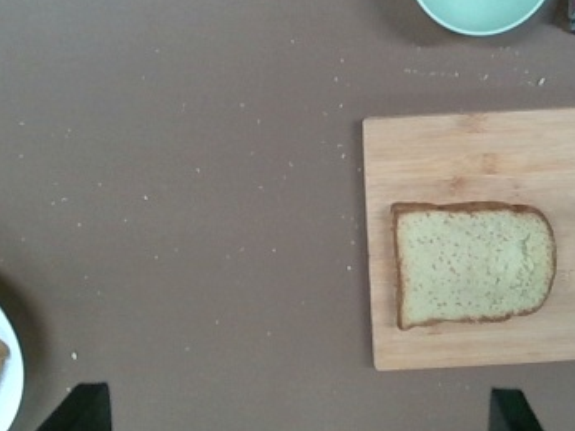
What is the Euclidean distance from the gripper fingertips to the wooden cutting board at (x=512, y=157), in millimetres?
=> The wooden cutting board at (x=512, y=157) is 436 mm away.
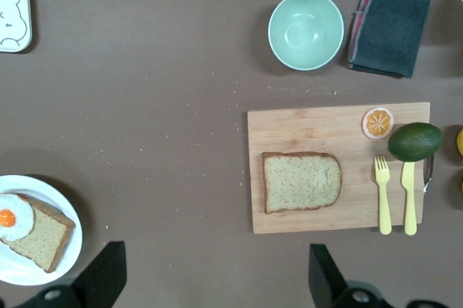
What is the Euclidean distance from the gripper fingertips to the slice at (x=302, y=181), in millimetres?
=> The slice at (x=302, y=181) is 415 mm away.
